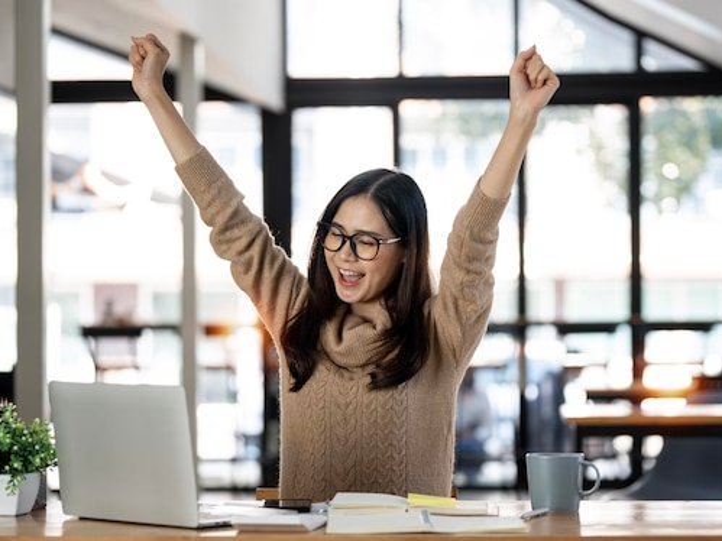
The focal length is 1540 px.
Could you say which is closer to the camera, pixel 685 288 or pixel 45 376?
pixel 45 376

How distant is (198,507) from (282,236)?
289 inches

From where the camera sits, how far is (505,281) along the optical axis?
31.8 ft

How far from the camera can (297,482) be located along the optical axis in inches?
104

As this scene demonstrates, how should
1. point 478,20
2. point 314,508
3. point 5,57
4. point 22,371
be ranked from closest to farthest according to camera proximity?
point 314,508 → point 22,371 → point 5,57 → point 478,20

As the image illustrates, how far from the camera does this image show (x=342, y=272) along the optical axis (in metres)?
2.56

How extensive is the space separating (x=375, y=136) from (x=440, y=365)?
7.27 metres

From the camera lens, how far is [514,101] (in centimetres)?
237

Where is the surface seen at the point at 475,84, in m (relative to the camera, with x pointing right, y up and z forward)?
(0.72, 1.17, 9.72)

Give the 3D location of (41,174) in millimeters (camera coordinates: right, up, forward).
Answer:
(-1080, 325, 5240)

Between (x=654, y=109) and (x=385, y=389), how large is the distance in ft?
24.3

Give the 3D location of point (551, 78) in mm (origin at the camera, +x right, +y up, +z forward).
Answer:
(298, 299, 2400)

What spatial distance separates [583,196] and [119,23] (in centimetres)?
352

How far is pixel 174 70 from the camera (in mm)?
9692

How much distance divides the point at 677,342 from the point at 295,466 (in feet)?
23.9

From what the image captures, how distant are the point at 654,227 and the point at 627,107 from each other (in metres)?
0.78

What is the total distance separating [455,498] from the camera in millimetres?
2653

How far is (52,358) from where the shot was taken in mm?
9348

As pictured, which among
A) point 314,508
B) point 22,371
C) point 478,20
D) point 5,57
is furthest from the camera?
point 478,20

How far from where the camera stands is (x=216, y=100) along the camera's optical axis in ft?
32.3

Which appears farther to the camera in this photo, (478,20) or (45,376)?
(478,20)

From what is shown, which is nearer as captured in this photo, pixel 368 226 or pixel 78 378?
pixel 368 226

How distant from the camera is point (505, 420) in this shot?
9.54 metres
